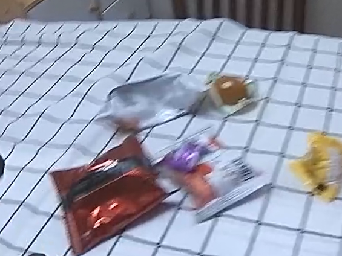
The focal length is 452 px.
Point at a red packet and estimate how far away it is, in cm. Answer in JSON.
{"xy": [106, 197], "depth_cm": 39.2}
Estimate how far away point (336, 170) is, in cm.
40.7
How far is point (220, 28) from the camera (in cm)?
67.6
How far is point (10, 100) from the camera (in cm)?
59.6
